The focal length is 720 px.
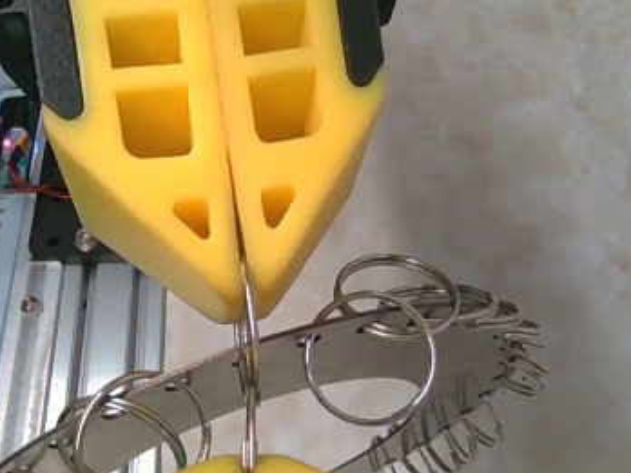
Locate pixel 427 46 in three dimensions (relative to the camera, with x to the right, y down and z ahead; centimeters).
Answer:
(7.9, -13.6, 51.5)

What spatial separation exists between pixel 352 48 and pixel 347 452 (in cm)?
28.2

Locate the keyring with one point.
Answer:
(394, 366)

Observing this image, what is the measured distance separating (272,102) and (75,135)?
30mm

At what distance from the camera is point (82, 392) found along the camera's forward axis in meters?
0.36

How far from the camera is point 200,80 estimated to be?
0.330 ft

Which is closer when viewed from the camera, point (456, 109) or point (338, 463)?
point (338, 463)

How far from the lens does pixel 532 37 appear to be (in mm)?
524

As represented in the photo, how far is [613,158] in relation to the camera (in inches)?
18.25

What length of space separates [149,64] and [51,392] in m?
0.30

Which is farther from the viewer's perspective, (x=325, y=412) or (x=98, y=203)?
(x=325, y=412)

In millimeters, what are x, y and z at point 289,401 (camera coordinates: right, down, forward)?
(-14, 84, 365)

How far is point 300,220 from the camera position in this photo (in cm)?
10.3

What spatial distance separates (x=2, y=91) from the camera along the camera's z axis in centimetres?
48.0

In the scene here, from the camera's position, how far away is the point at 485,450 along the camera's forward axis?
359 mm

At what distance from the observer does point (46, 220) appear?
0.42 meters

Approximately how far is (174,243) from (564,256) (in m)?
0.36

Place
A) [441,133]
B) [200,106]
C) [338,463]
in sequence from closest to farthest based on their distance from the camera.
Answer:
[200,106] < [338,463] < [441,133]
